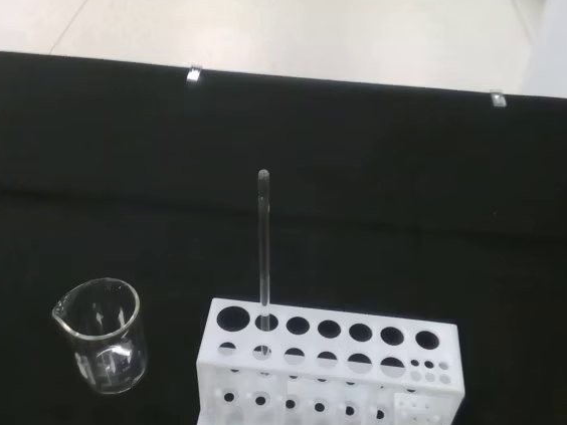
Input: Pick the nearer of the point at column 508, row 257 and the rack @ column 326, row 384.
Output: the rack @ column 326, row 384
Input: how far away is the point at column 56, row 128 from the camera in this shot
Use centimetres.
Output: 89.9 cm
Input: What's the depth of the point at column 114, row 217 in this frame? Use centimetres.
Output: 77.1 cm
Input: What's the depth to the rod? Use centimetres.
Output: 50.9 cm
